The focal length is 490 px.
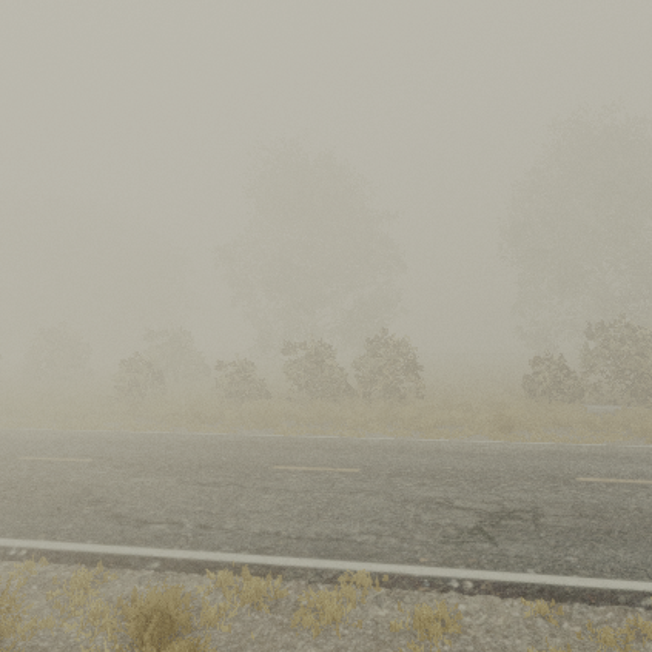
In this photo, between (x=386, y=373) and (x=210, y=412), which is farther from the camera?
(x=386, y=373)

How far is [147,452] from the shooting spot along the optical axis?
478 inches

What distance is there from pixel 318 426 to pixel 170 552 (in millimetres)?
9628

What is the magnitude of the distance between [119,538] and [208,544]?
1328mm

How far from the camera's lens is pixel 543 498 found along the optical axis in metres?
7.98

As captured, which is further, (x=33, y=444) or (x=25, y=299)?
(x=25, y=299)

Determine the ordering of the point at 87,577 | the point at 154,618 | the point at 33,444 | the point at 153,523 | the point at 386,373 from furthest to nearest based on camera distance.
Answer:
the point at 386,373 → the point at 33,444 → the point at 153,523 → the point at 87,577 → the point at 154,618

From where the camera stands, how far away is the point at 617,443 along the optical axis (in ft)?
42.1

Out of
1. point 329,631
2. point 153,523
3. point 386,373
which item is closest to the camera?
point 329,631

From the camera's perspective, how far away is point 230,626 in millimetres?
5353

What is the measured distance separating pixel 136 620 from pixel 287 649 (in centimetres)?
146

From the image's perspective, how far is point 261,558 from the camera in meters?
6.62

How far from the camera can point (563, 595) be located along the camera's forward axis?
5465 mm

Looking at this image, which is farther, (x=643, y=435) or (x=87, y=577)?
(x=643, y=435)

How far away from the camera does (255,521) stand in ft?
25.3

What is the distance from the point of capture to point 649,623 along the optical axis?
4970 millimetres

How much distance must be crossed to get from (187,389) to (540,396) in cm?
1601

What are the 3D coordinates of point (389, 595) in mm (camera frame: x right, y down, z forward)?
(756, 3024, 5794)

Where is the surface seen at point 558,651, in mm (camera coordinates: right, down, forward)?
(2130, 2924, 4506)
